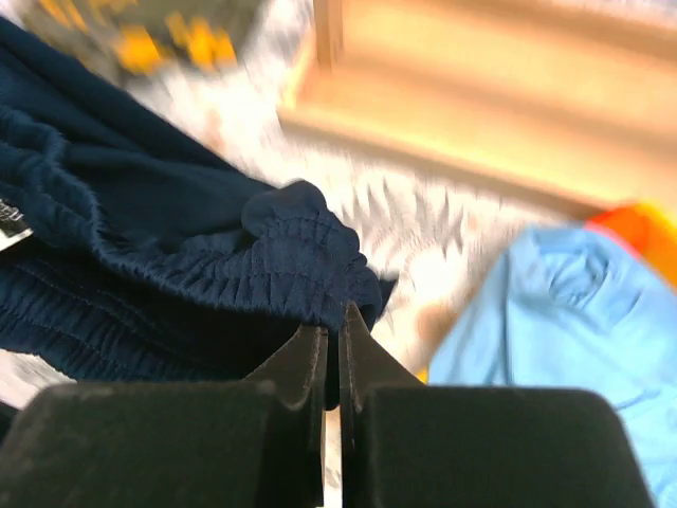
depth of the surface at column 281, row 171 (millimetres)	494
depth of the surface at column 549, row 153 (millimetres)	481
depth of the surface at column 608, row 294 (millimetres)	339
